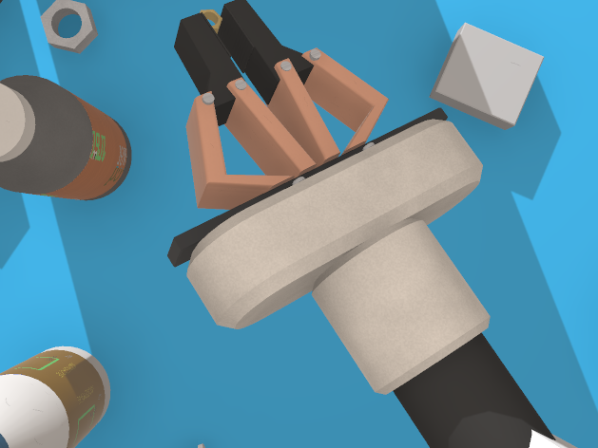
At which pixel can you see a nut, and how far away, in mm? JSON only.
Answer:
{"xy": [58, 14], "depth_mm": 471}

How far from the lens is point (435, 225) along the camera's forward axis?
18.98 inches

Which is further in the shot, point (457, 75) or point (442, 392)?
point (457, 75)

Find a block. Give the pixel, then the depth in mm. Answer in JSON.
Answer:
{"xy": [486, 77], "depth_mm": 460}

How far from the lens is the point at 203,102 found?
12.76 inches

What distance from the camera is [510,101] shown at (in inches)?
18.12

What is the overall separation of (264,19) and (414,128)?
0.180 metres

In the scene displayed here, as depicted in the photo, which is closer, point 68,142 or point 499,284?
point 68,142

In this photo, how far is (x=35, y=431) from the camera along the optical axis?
0.360m

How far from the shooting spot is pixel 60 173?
364 mm

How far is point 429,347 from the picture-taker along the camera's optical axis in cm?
29.6

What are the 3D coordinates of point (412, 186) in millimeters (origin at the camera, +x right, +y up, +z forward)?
(43, 14, 318)

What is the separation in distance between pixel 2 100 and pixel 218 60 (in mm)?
84

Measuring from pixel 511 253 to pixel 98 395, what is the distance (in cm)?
24.2

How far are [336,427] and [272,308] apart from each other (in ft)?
0.597

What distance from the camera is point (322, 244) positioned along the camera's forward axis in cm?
29.7

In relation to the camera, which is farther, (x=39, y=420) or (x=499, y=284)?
(x=499, y=284)

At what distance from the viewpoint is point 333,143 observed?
332 mm

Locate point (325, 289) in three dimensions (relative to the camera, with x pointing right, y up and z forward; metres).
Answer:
(0.010, -0.024, 0.313)
